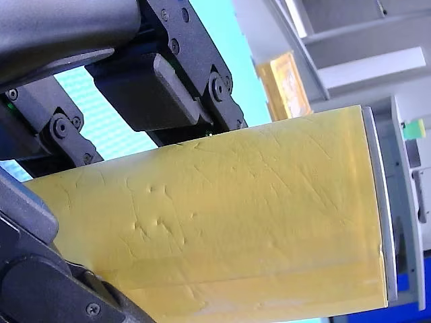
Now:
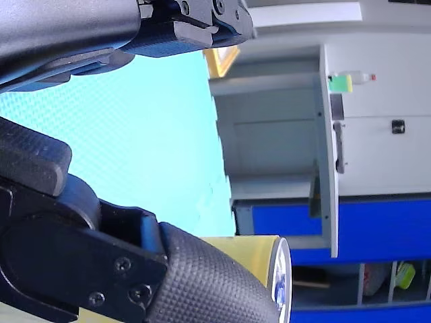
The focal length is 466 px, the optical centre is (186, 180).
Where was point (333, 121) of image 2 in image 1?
[410, 169]
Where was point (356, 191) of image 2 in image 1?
out of view
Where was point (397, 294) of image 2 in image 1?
out of view
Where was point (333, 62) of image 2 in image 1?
[404, 109]
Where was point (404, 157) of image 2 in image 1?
out of view
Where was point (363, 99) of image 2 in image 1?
out of view
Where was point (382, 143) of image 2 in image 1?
out of view
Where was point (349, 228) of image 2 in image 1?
out of view
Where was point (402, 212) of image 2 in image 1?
out of view
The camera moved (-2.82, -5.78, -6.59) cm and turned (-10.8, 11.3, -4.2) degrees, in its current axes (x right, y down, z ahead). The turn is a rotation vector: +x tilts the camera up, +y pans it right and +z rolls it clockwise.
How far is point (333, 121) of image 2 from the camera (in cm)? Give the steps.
In image 1: (410, 169)
Lens distortion: too large to triangulate
Estimated depth: about 165.2 cm
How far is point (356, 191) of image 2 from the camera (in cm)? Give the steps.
In image 1: out of view, so can't triangulate
Estimated depth: about 209.6 cm
